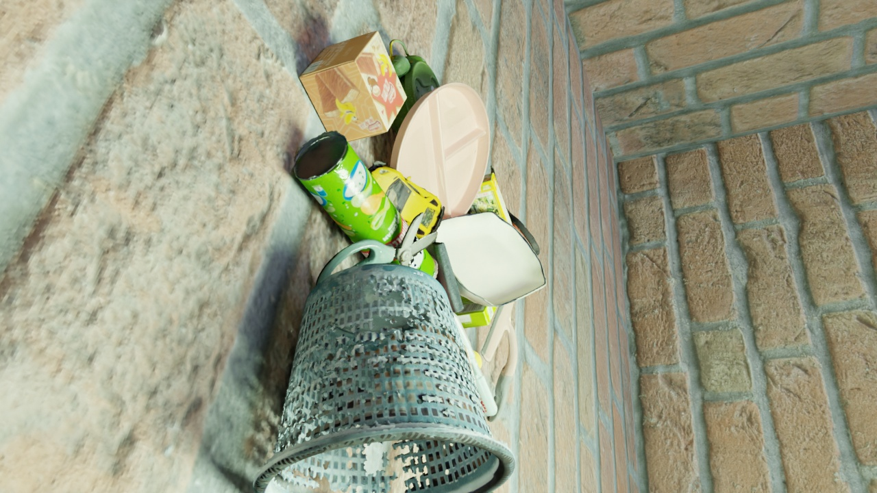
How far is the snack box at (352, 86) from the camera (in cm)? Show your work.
Edge pixels: (336, 43), (373, 136)
Physical size ≈ 12.2 cm
Size in the image = sqrt((373 - 336)^2 + (136 - 43)^2) = 100 px
Focal length ≈ 630 px
Depth = focal length * physical size / size in the image = 630 * 12.2 / 100 = 76.9 cm
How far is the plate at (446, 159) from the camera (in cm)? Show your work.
Edge pixels: (446, 83), (446, 218)
Physical size ≈ 20.1 cm
Size in the image = 218 - 83 = 135 px
Depth = focal length * physical size / size in the image = 630 * 20.1 / 135 = 93.8 cm
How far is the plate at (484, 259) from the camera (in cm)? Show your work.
Edge pixels: (466, 215), (508, 303)
Physical size ≈ 15.4 cm
Size in the image = sqrt((508 - 466)^2 + (303 - 215)^2) = 98 px
Depth = focal length * physical size / size in the image = 630 * 15.4 / 98 = 99.0 cm
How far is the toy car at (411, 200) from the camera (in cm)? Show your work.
Edge pixels: (374, 162), (435, 230)
Physical size ≈ 12.2 cm
Size in the image = sqrt((435 - 374)^2 + (230 - 162)^2) = 91 px
Depth = focal length * physical size / size in the image = 630 * 12.2 / 91 = 84.5 cm
